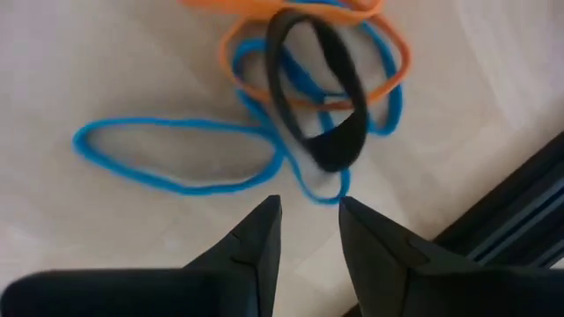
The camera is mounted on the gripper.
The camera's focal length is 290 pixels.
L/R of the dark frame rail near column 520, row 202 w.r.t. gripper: Right.
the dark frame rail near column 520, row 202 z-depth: 0.16 meters.
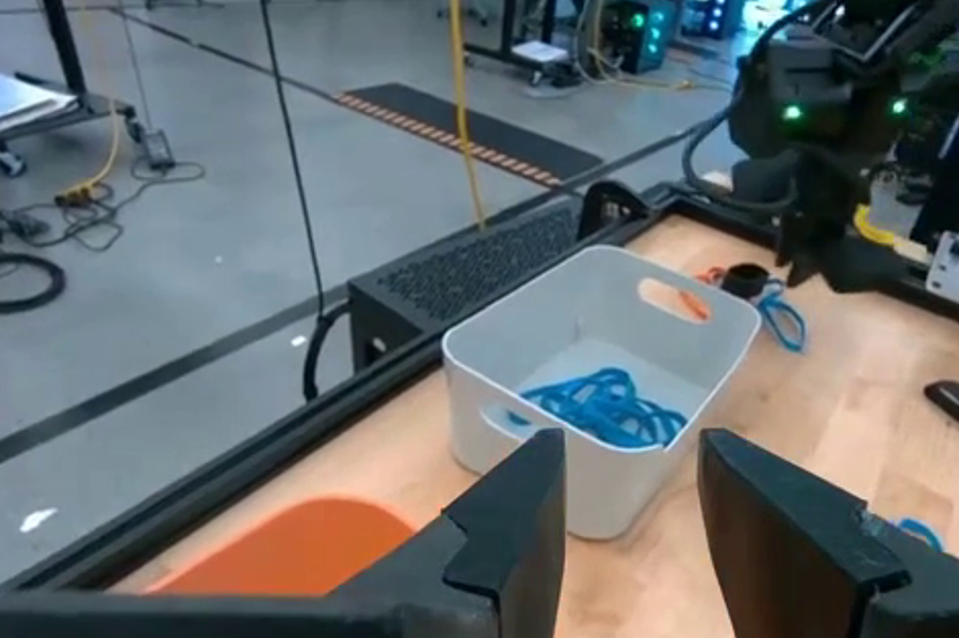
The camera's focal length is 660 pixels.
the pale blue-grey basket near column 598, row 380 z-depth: 0.48 meters.
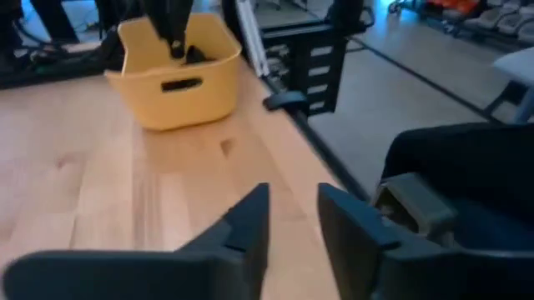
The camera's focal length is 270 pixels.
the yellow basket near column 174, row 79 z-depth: 0.27 meters.
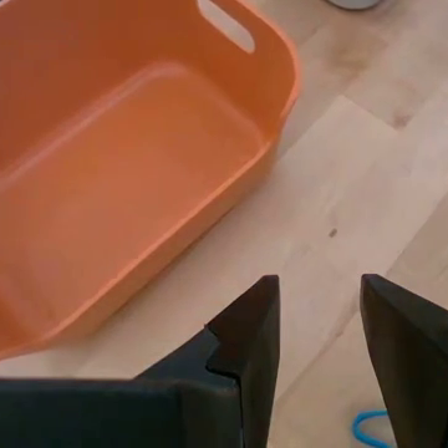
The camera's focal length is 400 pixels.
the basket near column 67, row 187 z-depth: 0.25 meters.
